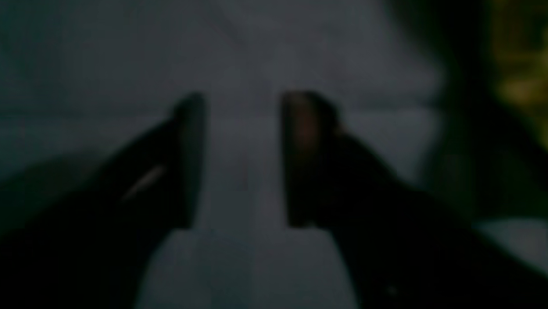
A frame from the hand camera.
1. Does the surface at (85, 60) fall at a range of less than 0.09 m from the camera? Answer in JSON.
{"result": false}
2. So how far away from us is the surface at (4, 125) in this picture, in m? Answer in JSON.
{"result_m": 0.143}
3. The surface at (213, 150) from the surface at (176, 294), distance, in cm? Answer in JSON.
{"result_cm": 7.3}
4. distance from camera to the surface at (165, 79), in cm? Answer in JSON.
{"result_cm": 14.9}
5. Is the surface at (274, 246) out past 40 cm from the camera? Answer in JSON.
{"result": false}
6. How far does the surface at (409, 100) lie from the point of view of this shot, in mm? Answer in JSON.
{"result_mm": 162}
